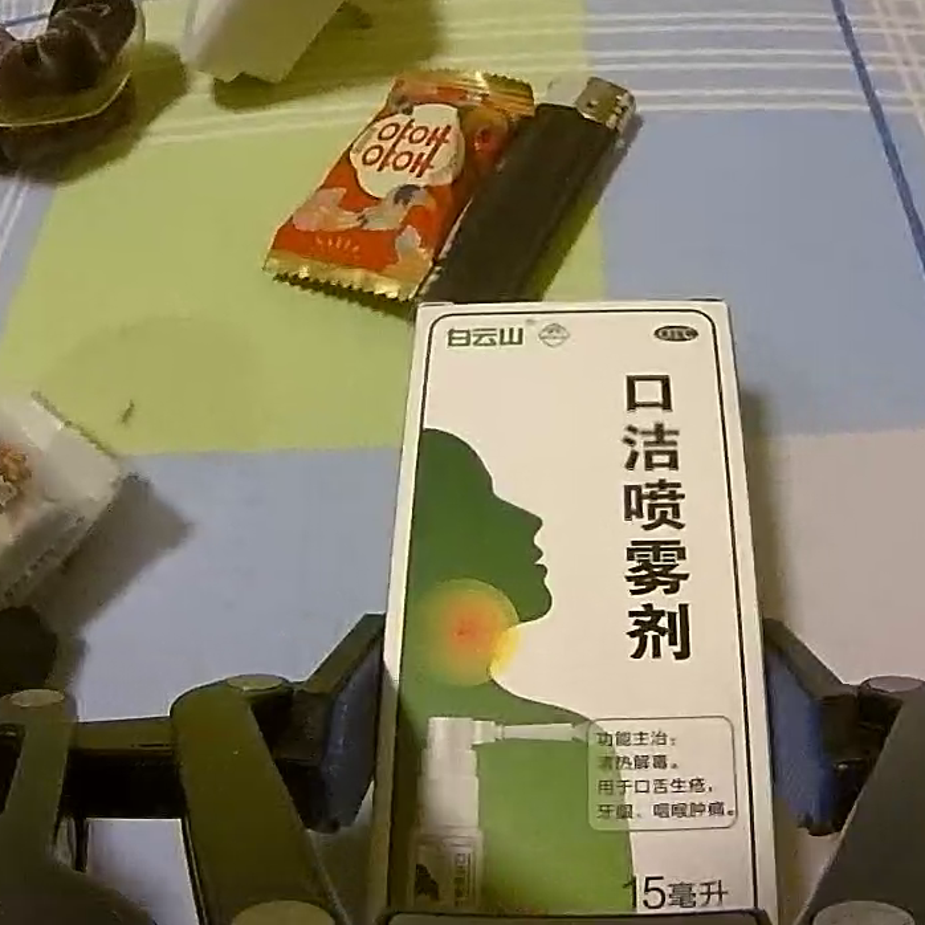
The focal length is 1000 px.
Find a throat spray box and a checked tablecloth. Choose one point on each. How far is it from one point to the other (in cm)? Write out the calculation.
Throat spray box: pixel (575, 600), depth ≈ 13.2 cm
Checked tablecloth: pixel (907, 229), depth ≈ 22.7 cm
Gap across the image ≈ 10.6 cm
Depth gap = 22.7 - 13.2 = 9.5 cm
Straight-line distance = √(gap across the image² + depth gap²) = √(10.6² + 9.5²) = 14.2 cm
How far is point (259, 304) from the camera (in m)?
0.220
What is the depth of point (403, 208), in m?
0.215
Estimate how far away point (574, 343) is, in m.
0.154
